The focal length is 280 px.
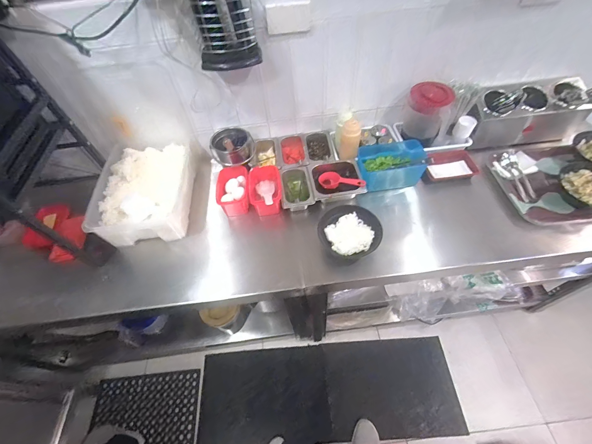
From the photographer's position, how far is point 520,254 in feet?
3.46

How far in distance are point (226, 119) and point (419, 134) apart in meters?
0.71

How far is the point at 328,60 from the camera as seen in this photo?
35.27 inches

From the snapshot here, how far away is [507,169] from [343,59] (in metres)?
0.68

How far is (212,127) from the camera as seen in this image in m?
1.04

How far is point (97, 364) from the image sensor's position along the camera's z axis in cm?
142.9

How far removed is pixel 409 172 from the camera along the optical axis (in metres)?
0.91

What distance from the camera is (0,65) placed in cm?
68.3

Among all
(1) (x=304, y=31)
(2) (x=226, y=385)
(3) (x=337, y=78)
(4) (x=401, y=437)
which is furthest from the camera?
(2) (x=226, y=385)

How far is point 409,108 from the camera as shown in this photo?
1003 mm

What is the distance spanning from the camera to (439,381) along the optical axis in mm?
1296

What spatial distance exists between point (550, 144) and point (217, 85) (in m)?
1.27

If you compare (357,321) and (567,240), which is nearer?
(567,240)

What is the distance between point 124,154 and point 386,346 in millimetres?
1390

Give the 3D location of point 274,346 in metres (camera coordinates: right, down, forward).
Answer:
(-0.109, 0.635, 1.449)

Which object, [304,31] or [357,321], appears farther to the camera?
[357,321]

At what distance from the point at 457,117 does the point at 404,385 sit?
1150mm

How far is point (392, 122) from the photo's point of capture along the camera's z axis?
1.08 metres

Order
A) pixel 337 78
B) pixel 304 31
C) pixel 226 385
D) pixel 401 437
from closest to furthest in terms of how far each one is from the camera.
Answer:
1. pixel 304 31
2. pixel 337 78
3. pixel 401 437
4. pixel 226 385

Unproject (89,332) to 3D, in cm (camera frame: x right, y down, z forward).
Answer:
(-83.1, 44.5, 114.2)

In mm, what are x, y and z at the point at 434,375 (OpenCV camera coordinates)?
(633, 705, 1304)

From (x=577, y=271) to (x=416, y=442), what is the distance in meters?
0.92

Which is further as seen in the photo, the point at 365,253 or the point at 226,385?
the point at 226,385
